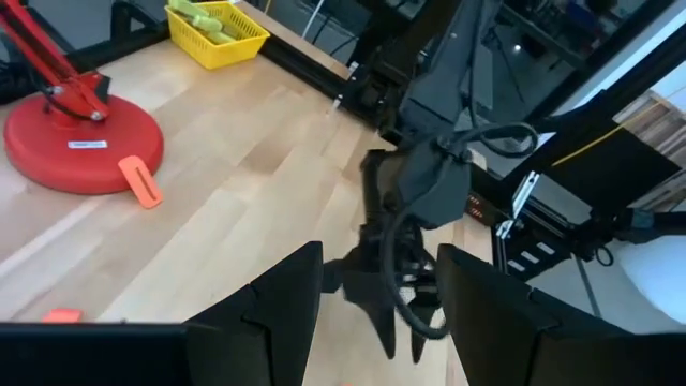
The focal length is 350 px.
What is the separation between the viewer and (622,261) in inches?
117.17

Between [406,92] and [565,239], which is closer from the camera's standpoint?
[406,92]

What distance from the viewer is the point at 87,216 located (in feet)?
1.180

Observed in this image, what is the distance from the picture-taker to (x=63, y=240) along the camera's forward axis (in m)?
0.335

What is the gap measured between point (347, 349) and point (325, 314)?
47 mm

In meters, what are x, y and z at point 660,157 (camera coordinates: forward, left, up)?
(2.973, -2.723, 0.343)

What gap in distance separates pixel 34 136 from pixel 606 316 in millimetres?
3015

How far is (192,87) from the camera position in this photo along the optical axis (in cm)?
56.0

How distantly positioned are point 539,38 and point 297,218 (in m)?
3.589

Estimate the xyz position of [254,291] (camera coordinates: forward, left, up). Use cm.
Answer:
(7.1, 1.9, -1.9)

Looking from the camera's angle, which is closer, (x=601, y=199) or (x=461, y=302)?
(x=461, y=302)

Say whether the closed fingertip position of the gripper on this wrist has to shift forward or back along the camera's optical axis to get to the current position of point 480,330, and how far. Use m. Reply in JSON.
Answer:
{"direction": "back", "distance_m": 0.032}

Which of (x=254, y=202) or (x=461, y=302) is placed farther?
(x=254, y=202)

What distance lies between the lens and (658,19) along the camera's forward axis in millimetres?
2744

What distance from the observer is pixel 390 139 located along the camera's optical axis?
1.106 ft

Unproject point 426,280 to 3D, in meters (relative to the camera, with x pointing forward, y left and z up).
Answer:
(0.333, -0.077, -0.080)

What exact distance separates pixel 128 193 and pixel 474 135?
0.377 meters

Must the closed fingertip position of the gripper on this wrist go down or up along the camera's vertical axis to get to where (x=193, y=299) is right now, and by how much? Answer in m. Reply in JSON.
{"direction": "down", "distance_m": 0.088}

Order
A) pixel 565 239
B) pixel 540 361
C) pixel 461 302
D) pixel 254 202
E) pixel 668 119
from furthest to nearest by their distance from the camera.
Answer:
pixel 668 119
pixel 565 239
pixel 254 202
pixel 461 302
pixel 540 361

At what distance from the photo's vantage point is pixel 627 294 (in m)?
2.695

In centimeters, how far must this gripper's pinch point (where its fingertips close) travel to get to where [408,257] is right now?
20.6

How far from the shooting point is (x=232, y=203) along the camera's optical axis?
0.456 meters

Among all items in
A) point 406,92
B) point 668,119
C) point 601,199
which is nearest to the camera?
point 406,92

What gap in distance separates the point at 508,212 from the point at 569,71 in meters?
3.236

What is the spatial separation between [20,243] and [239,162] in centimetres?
25.6

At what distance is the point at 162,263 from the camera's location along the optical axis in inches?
14.43

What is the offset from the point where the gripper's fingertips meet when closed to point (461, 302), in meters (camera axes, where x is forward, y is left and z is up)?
(-0.023, -0.019, -0.008)
